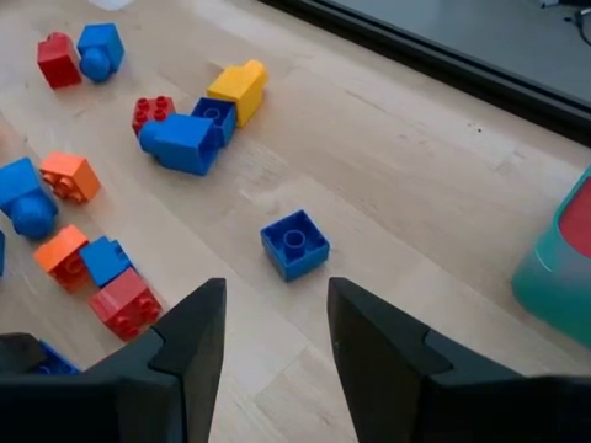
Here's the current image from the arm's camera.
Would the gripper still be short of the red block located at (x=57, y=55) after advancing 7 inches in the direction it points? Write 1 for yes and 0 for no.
1
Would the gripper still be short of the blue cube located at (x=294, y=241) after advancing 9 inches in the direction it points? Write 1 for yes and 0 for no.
0
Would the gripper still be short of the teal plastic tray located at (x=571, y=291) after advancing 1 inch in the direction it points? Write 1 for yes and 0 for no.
1
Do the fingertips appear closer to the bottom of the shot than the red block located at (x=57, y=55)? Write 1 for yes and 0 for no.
1
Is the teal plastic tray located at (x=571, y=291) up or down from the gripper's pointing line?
down
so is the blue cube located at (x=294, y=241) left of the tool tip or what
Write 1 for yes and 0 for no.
0
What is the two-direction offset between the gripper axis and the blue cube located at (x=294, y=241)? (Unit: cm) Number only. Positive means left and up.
(-2.5, -4.5)
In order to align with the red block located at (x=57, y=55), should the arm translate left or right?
left
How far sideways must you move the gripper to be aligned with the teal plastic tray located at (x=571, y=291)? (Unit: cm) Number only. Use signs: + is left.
-15.2
